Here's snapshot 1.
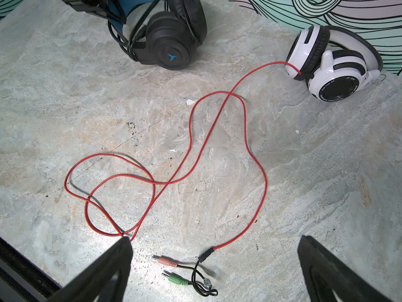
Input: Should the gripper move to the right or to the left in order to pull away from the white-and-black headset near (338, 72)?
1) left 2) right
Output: 1)
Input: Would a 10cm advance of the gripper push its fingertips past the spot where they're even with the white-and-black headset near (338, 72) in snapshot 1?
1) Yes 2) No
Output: 2)
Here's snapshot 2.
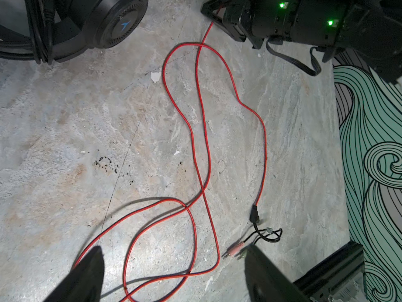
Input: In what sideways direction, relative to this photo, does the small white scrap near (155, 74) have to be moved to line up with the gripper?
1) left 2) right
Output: 2)
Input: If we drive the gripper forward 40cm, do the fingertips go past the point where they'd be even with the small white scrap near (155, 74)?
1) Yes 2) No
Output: 1)
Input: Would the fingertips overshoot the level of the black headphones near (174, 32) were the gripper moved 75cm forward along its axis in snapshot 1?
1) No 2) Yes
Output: 2)
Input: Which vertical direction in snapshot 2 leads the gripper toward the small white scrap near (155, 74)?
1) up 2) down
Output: 1)
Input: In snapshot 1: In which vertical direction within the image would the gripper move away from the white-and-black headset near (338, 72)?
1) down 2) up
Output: 1)
